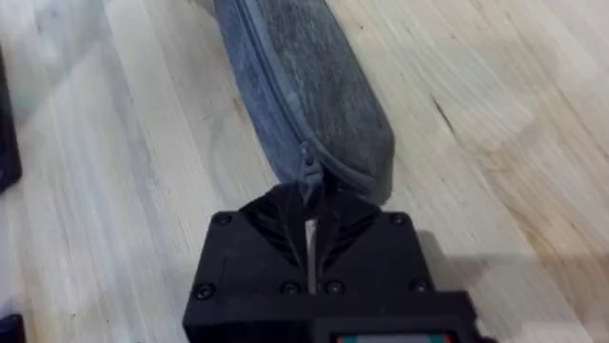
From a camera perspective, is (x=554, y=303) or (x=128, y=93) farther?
(x=128, y=93)

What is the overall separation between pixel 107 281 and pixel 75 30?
0.888 feet

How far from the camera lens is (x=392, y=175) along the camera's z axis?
24.0 centimetres

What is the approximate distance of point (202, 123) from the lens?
11.84 inches

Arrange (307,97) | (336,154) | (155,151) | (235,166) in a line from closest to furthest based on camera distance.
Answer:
(307,97), (336,154), (235,166), (155,151)

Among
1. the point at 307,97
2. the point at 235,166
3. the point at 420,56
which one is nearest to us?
the point at 307,97

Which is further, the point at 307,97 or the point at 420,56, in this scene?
the point at 420,56

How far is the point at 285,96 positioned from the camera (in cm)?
18.0

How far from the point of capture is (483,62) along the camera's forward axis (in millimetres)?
236

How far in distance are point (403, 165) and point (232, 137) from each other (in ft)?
0.456

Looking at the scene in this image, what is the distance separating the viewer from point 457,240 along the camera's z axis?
0.220 meters

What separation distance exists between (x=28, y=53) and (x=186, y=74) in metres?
0.227

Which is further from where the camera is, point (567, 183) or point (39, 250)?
point (39, 250)

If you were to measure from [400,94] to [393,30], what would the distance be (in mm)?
52

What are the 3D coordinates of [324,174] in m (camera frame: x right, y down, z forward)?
(0.009, 0.005, 0.203)

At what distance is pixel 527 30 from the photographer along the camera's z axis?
0.757ft

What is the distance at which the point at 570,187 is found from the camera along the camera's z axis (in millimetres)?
206

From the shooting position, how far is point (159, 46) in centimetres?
33.4

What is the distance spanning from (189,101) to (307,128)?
17.2 centimetres

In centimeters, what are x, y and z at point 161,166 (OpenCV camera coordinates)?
(-12.9, 0.0, 30.6)

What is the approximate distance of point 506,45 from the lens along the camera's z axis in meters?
0.233

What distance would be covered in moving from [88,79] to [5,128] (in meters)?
0.110

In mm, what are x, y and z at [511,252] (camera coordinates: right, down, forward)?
(122, 52, 209)
